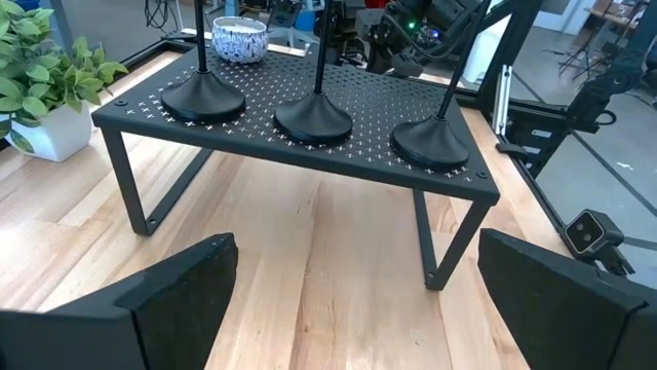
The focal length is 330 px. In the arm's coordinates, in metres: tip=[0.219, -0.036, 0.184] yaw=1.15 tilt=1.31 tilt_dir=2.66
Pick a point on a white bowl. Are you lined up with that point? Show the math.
White bowl: pixel (239, 40)
Spot straight below the gripper: below the image
Offset right in the image ≈ -0.106 m
Offset up in the image ≈ 0.303 m
Image right, in the arm's axes = (cos(yaw), sin(yaw)) = (cos(1.15), sin(1.15)) = (0.408, 0.913)
Image up, in the arm's axes = (-sin(yaw), cos(yaw)) = (-0.913, 0.408)
Move = offset right × image right + offset up × image up = -0.106 × (0.408, 0.913) + 0.303 × (-0.913, 0.408) = (-0.320, 0.027) m
Goal = tip + move = (0.219, -0.036) + (-0.320, 0.027) = (-0.101, -0.009) m
Distance to move = √((-0.320)² + 0.027²) = 0.321 m
Lined up (within 0.02 m)? 0.321 ≥ 0.02, so no
